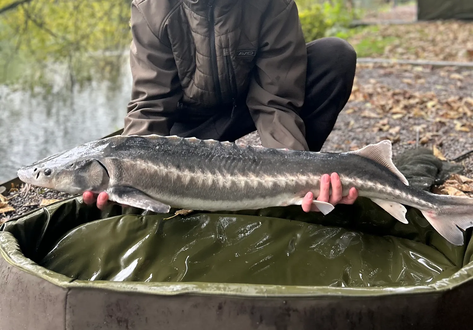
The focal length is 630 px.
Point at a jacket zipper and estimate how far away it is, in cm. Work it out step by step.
Pixel: (231, 79)
Opposite edges: (227, 53), (234, 109)
Size in the image = √((234 - 227)² + (109 - 53)²) = 56 px
Real size ≈ 13.9 cm
Depth = focal length · real size / size in the image = 630 · 13.9 / 56 = 156.4 cm
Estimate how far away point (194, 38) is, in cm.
150.1
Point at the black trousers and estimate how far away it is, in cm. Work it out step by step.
Pixel: (316, 102)
Opposite edges: (171, 133), (354, 71)
Size in the image = √((354 - 171)² + (133 - 71)²) = 193 px
Real size ≈ 51.4 cm
Depth = focal length · real size / size in the image = 630 · 51.4 / 193 = 167.8 cm
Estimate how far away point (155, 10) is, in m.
1.48
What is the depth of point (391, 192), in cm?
135.2
